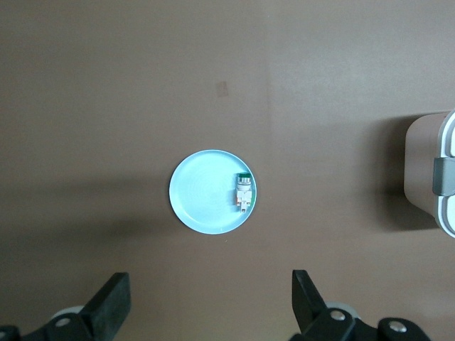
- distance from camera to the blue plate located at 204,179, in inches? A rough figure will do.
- 23 in
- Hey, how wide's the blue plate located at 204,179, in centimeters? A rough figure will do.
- 18 cm
